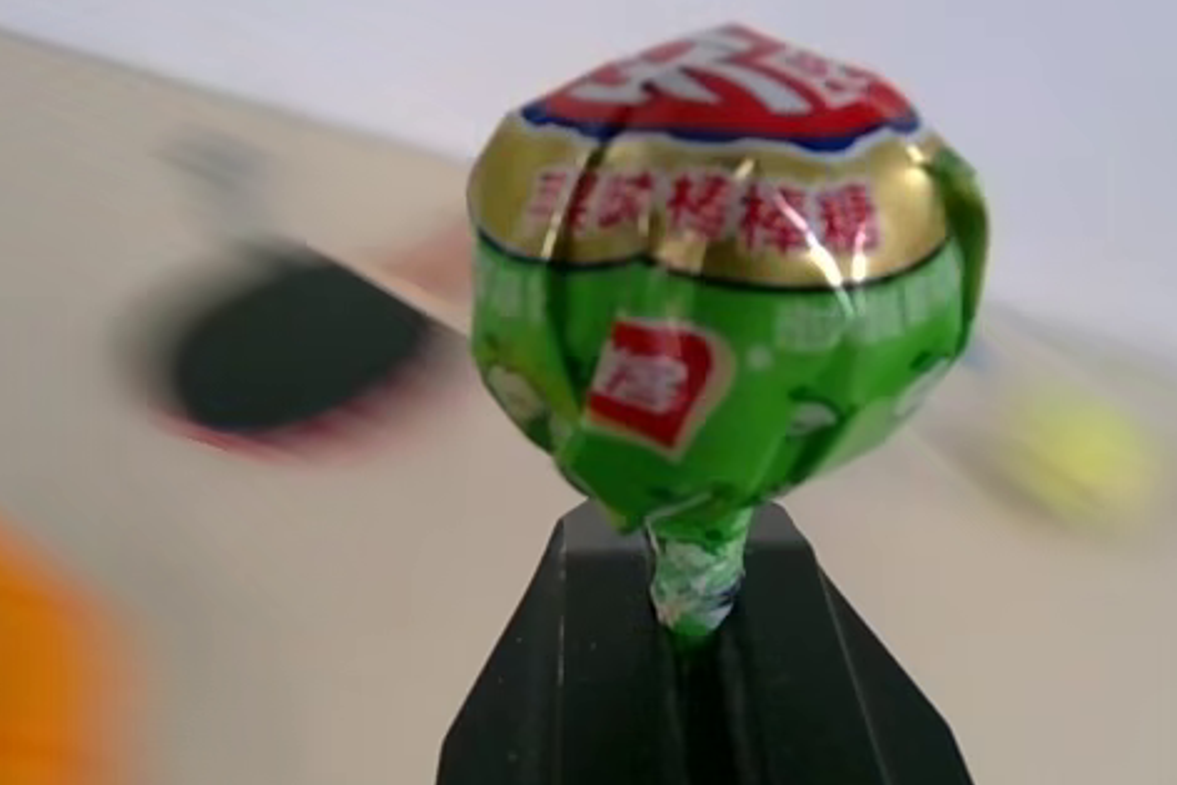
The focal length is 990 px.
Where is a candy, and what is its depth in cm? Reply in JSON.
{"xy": [734, 242], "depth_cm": 5.9}
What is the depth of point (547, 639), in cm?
6.9
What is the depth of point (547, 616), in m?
0.071
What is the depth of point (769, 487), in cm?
6.3
